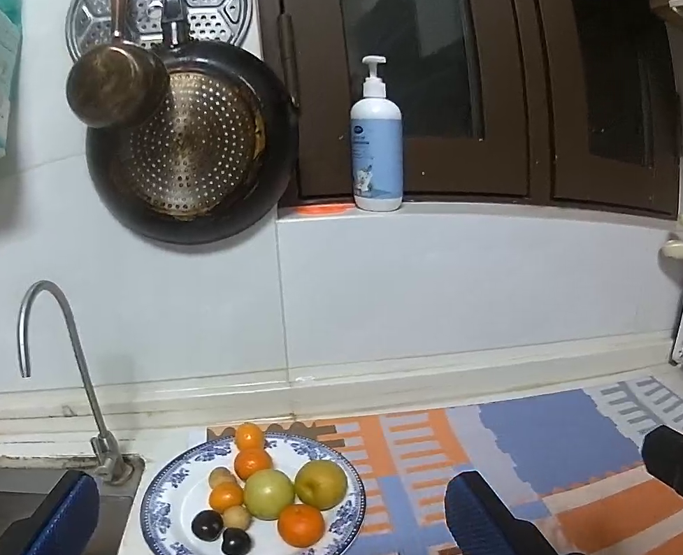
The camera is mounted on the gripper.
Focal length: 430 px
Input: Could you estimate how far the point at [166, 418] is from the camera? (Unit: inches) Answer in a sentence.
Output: Along the camera's viewing axis, the point at [166, 418] is 19.3 in out.
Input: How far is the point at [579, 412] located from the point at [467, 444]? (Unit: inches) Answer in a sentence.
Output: Between the point at [579, 412] and the point at [467, 444], the distance is 7.5 in.
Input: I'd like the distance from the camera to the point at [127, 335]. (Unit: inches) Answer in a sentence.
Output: From the lens, the point at [127, 335] is about 18.5 in away.
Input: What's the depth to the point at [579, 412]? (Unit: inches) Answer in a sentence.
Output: Looking through the camera, the point at [579, 412] is about 20.0 in away.
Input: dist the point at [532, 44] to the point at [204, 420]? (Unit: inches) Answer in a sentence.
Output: The direct distance between the point at [532, 44] and the point at [204, 420] works out to 27.8 in.
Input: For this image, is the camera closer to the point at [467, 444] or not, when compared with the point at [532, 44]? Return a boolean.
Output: True
